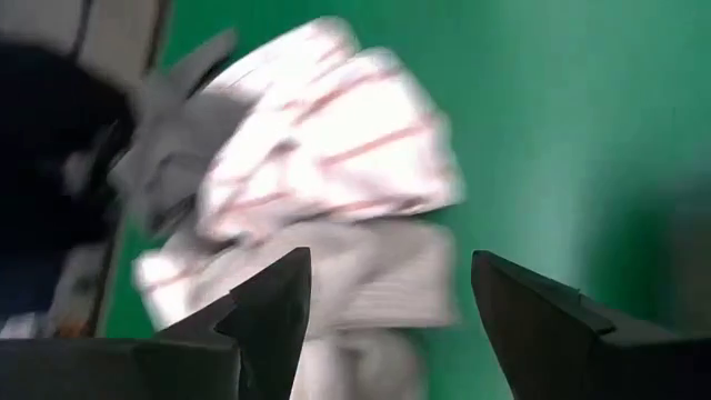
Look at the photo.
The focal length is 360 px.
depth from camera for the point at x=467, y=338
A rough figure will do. About 30cm.
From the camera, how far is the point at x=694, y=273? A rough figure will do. The camera is 26cm from the point at x=694, y=273.
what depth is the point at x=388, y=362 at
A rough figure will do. I'd say 29cm.
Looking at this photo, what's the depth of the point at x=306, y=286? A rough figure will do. Somewhere near 10cm.
